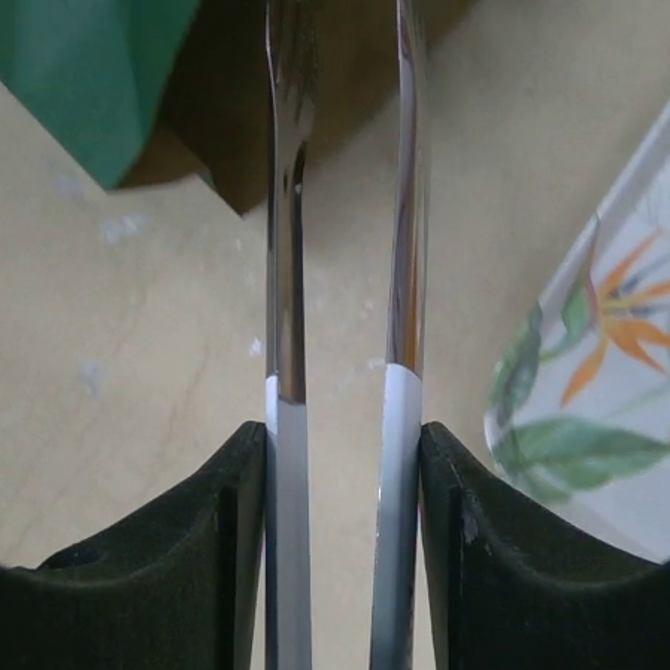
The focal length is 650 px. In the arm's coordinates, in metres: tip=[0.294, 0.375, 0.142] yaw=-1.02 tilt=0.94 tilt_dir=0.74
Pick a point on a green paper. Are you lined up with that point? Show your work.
Green paper: pixel (76, 52)
Going straight down, the gripper lands at: (419, 409)
Offset right in the picture ≈ -0.086 m
Offset up in the picture ≈ 0.109 m
Picture right, in the arm's axes = (cos(yaw), sin(yaw)) = (cos(-1.02), sin(-1.02)) = (0.523, -0.852)
Picture up, in the arm's axes = (-sin(yaw), cos(yaw)) = (0.852, 0.523)
Move = offset right × picture right + offset up × picture up = -0.086 × (0.523, -0.852) + 0.109 × (0.852, 0.523) = (0.048, 0.130) m
New position = tip + move = (0.294, 0.375) + (0.048, 0.130) = (0.342, 0.505) m
Length of the move = √(0.048² + 0.130²) = 0.139 m
Lined up (within 0.02 m)? 0.139 ≥ 0.02, so no
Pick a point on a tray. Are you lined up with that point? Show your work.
Tray: pixel (643, 429)
Going straight down, the gripper lands at: (419, 409)
Offset right in the picture ≈ 0.087 m
Offset up in the picture ≈ -0.007 m
Picture right, in the arm's axes = (cos(yaw), sin(yaw)) = (cos(-1.02), sin(-1.02)) = (0.523, -0.852)
Picture up, in the arm's axes = (-sin(yaw), cos(yaw)) = (0.852, 0.523)
Move = offset right × picture right + offset up × picture up = 0.087 × (0.523, -0.852) + (-0.007) × (0.852, 0.523) = (0.040, -0.078) m
New position = tip + move = (0.294, 0.375) + (0.040, -0.078) = (0.334, 0.297) m
Length of the move = √(0.040² + (-0.078)²) = 0.088 m
Lined up (within 0.02 m)? 0.088 ≥ 0.02, so no
